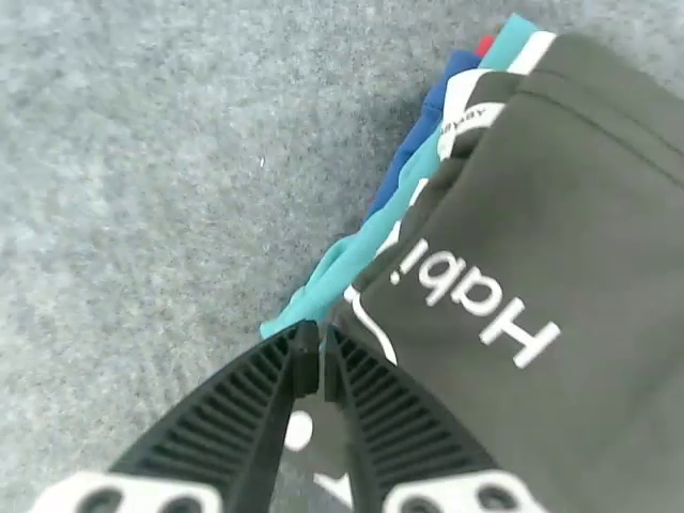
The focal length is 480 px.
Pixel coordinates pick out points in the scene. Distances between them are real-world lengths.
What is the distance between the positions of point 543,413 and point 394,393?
0.078 metres

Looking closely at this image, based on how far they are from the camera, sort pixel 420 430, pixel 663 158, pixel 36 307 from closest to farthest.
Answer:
pixel 420 430 < pixel 663 158 < pixel 36 307

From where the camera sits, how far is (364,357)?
11.8 centimetres

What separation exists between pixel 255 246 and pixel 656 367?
0.161 m

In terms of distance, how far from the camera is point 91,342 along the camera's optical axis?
0.214 meters

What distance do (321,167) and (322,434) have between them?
0.380 feet

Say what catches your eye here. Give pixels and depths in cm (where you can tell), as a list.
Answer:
- blue shirt (412, 151)
- dark grey shirt (577, 193): 15.0 cm
- teal shirt (320, 283): 18.6 cm

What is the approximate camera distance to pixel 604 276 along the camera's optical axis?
154 millimetres

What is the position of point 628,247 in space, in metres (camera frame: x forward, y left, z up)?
(0.153, -0.087, 0.003)

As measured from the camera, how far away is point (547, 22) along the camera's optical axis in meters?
0.222

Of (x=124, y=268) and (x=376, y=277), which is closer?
(x=376, y=277)

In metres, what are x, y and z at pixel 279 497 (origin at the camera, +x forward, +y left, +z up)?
(0.223, 0.034, -0.111)

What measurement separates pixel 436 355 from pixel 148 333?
0.133 metres

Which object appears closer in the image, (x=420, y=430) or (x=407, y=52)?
(x=420, y=430)

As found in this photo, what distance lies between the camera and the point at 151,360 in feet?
0.715

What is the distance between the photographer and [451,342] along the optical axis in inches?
6.21

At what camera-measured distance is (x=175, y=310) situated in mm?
217

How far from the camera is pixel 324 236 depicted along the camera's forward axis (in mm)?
222
